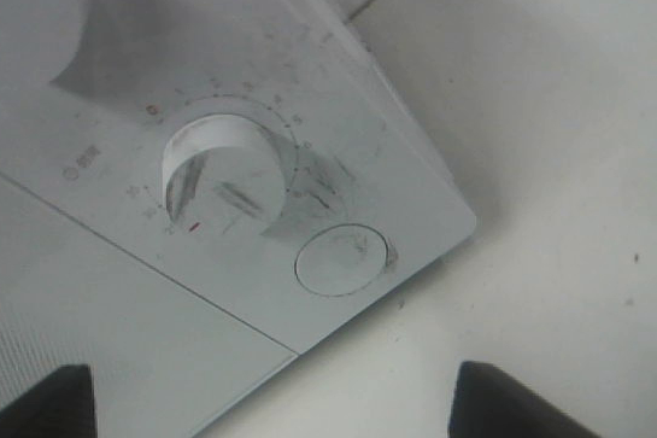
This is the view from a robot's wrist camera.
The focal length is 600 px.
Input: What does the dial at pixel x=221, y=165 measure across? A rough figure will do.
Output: 0.04 meters
